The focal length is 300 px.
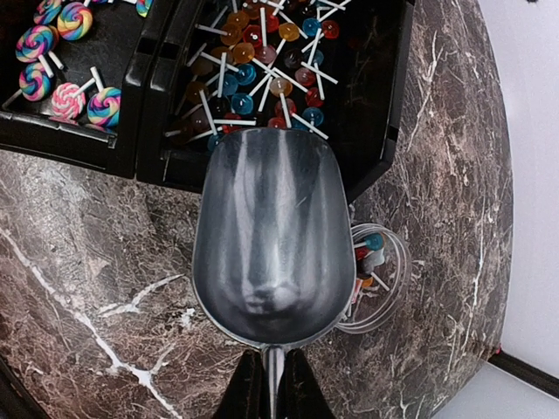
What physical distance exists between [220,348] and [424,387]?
0.364 metres

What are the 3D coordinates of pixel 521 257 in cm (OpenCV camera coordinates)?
(49.2, 9.4, 44.2)

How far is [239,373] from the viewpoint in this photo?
0.248 ft

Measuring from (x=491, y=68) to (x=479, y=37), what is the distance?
52 mm

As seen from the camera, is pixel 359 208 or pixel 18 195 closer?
pixel 18 195

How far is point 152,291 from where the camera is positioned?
8.04 inches

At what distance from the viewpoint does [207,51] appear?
16.2 cm

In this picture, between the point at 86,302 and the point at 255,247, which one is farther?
the point at 86,302

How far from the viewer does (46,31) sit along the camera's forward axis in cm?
12.6

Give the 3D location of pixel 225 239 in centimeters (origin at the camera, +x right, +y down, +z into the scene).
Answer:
(-1.5, 1.0, 10.0)

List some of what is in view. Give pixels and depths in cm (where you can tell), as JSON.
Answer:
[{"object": "clear cup", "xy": [380, 279]}, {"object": "empty metal scoop", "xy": [272, 236], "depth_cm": 10.0}]

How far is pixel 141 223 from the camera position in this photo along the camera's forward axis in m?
0.195

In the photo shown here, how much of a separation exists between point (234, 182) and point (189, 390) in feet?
0.701

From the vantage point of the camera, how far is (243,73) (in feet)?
0.571

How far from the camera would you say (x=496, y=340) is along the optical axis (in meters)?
0.484

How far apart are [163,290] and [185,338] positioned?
0.152 feet

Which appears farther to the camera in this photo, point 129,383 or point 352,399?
point 352,399

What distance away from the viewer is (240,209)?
0.348 ft
